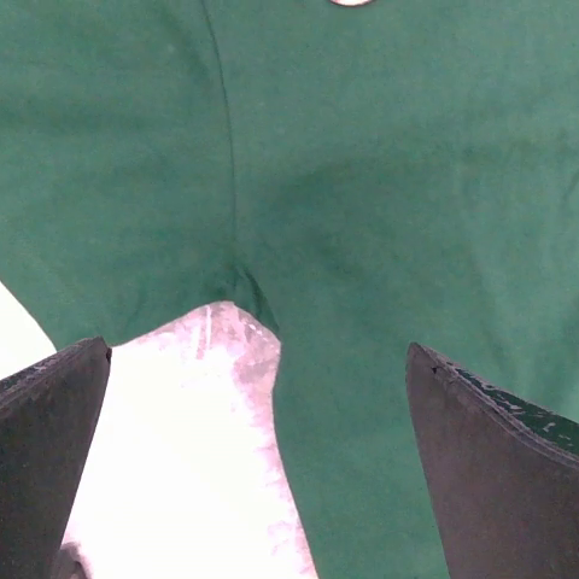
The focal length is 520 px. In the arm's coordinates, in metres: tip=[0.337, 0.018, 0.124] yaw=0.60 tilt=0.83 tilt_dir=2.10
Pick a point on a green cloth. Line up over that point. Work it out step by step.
Green cloth: at (471, 177)
Going straight down, the gripper lands at: (249, 315)
Offset right in the picture ~ 0.110 m
Offset up in the picture ~ 0.069 m
Picture right, in the arm's axes = (cos(yaw), sin(yaw)) = (cos(0.60), sin(0.60)) = (0.825, 0.565)
Picture up, in the arm's axes = (-sin(yaw), cos(yaw)) = (-0.565, 0.825)
Move = offset right * picture right + offset up * picture up = 0.110 * (0.825, 0.565) + 0.069 * (-0.565, 0.825) = (0.052, 0.119) m
Goal = tip + move = (0.337, 0.018) + (0.052, 0.119) = (0.389, 0.137) m
Length of the move = sqrt(0.052**2 + 0.119**2) = 0.130 m
Lined up already (within 0.02 m)? 0.130 >= 0.02, so no
